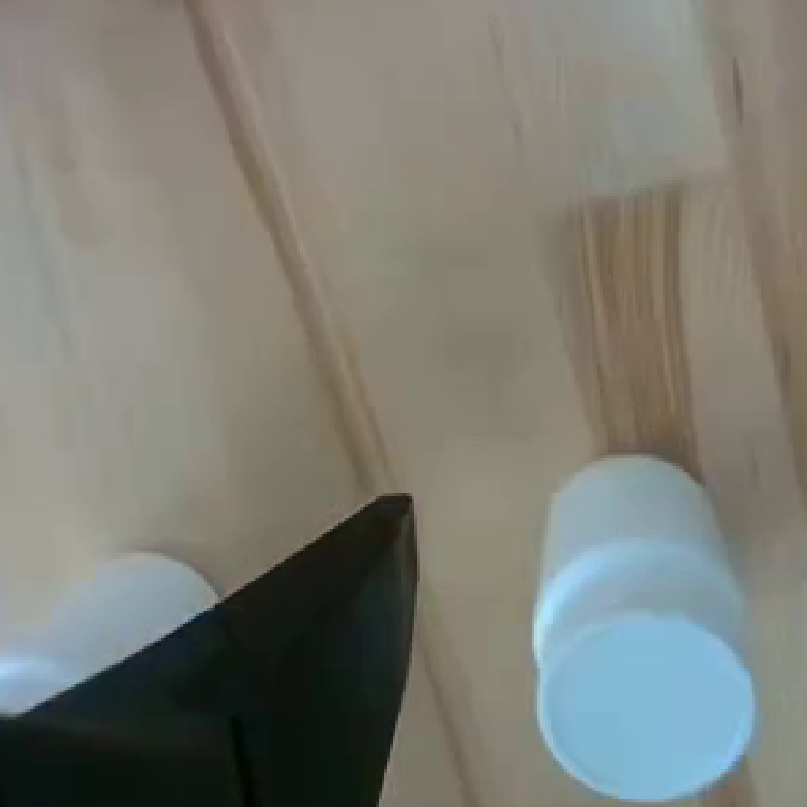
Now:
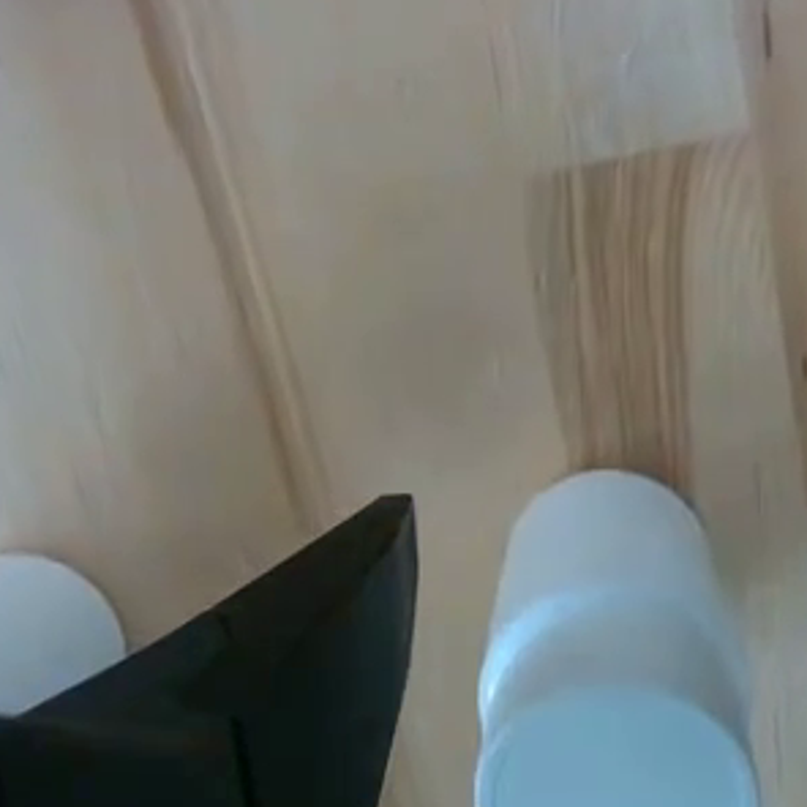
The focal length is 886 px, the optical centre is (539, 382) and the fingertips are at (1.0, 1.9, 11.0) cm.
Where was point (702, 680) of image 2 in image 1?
[709, 613]
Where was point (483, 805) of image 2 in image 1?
[546, 724]
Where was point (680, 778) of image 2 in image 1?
[696, 691]
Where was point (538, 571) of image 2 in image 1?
[574, 538]
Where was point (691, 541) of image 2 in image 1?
[700, 508]
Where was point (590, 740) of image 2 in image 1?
[624, 663]
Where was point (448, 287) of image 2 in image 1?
[486, 310]
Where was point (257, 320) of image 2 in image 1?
[329, 350]
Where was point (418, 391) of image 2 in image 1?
[465, 397]
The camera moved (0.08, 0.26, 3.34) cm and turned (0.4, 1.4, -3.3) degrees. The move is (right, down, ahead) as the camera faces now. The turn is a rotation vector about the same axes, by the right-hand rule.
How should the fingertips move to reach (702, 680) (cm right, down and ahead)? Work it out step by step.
In image 1: (709, 613)
Lens distortion: small
Without the rotation = (709, 613) rotated by (-0.4, -1.4, 3.3) degrees = (673, 627)
Parallax in y = 627 - 680 = -53 px
Pixels from centre = 627 - 382 = 245 px
Depth = (focal length · move down - pixels from centre · move ahead) / parallax = (886 · 0.26 - 245 · 3.34) / (-53) = (230.36 - 818.3) / (-53) = -587.94 / (-53) = 11.1 cm
Right of the camera = (x - centre x) · depth / focal length = (702 - 539) · 11.1 / 886 = 2.0 cm
Down from the camera = (y - centre y) · depth / focal length = (680 - 382) · 11.1 / 886 = 3.7 cm
From the fingertips = (right, down, depth) - fingertips = (2.0, 3.7, 11.1) - (1.0, 1.9, 11.0) = (1.0, 1.8, 0.1) cm
Between the fingers? maybe
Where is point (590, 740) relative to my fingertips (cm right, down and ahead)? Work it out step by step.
In image 1: (624, 663)
Lens distortion: small
Without the rotation = (624, 663) rotated by (-0.4, -1.4, 3.3) degrees = (586, 673)
Parallax in y = 673 - 740 = -67 px
Pixels from centre = 673 - 382 = 291 px
Depth = (focal length · move down - pixels from centre · move ahead) / parallax = (886 · 0.26 - 291 · 3.34) / (-67) = (230.36 - 971.94) / (-67) = -741.58 / (-67) = 11.1 cm
Right of the camera = (x - centre x) · depth / focal length = (590 - 539) · 11.1 / 886 = 0.6 cm
Down from the camera = (y - centre y) · depth / focal length = (740 - 382) · 11.1 / 886 = 4.5 cm
From the fingertips = (right, down, depth) - fingertips = (0.6, 4.5, 11.1) - (1.0, 1.9, 11.0) = (-0.4, 2.6, 0.1) cm
Between the fingers? no
